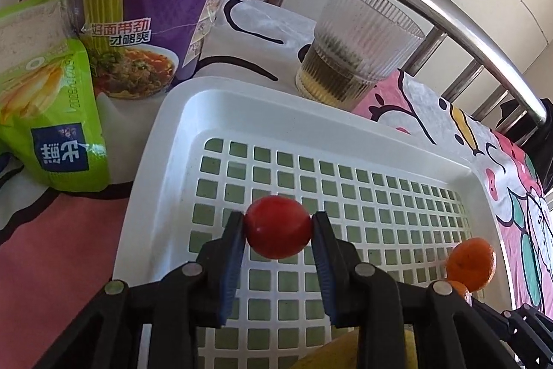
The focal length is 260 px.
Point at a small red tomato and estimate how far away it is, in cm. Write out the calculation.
Position in the image: (277, 223)
Opposite edges: (278, 195), (278, 259)
Apparent span = 259 − 195 = 64 px
Physical span ≈ 3.0 cm
Depth = focal length × physical span / apparent span = 260 × 3.0 / 64 = 12.2 cm
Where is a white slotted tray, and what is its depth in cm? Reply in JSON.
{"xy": [227, 143], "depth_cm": 16.4}
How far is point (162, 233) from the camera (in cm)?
10.5
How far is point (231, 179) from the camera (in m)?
0.150
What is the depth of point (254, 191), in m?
0.151
